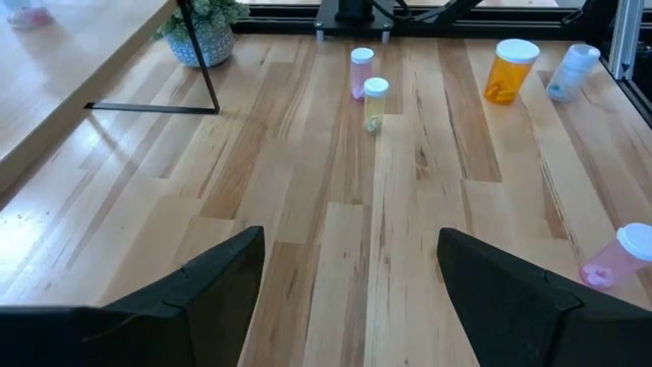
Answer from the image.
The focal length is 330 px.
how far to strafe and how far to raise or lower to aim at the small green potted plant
6.7 inches left, then 4.3 inches up.

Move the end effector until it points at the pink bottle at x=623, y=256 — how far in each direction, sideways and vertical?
7.7 inches right, then 2.7 inches down.

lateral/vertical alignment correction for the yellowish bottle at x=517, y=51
8.1 inches right, then 2.9 inches up.

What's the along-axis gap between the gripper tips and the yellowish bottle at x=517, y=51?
12.2 inches.

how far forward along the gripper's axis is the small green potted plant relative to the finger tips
15.1 inches.

